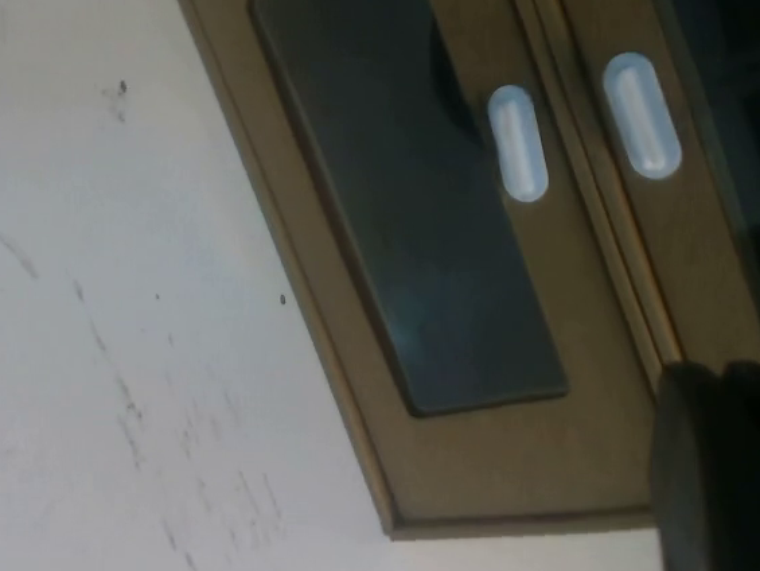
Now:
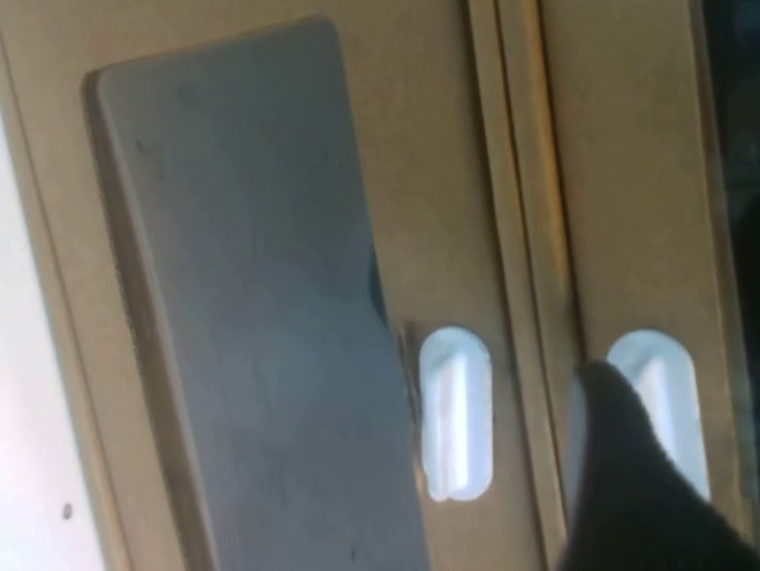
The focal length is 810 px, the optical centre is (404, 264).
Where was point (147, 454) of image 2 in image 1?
[326, 246]
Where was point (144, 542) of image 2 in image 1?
[334, 309]
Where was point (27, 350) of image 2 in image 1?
[239, 192]
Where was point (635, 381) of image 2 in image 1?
[619, 82]
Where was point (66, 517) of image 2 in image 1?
[283, 303]
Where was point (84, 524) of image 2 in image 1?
[293, 305]
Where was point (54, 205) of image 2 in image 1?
[240, 92]
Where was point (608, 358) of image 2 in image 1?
[602, 75]
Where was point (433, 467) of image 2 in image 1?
[509, 178]
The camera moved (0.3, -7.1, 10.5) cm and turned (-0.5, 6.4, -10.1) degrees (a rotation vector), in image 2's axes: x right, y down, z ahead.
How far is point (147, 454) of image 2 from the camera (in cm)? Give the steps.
Same point in image 1: (326, 246)
Lens distortion: small
Corrected for the turn = (326, 246) rotated by (0.5, -6.4, 10.1) degrees = (239, 217)
Shift in y = 217 − 454 = -237 px
Pixels from centre = 217 − 264 = -47 px
Depth = (focal length × move down − pixels from centre × move ahead) ÷ shift = (810 × (-7.1) − (-47) × 10.5) ÷ (-237) = (-5751 − (-493.5)) ÷ (-237) = -5257.5 ÷ (-237) = 22.2 cm
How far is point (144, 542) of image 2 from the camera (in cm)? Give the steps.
Same point in image 1: (334, 309)
Lens distortion: small
Corrected for the turn = (334, 309) rotated by (0.5, -6.4, 10.1) degrees = (236, 281)
Shift in y = 281 − 542 = -261 px
Pixels from centre = 281 − 264 = 17 px
Depth = (focal length × move down − pixels from centre × move ahead) ÷ shift = (810 × (-7.1) − 17 × 10.5) ÷ (-261) = (-5751 − 178.5) ÷ (-261) = -5929.5 ÷ (-261) = 22.7 cm
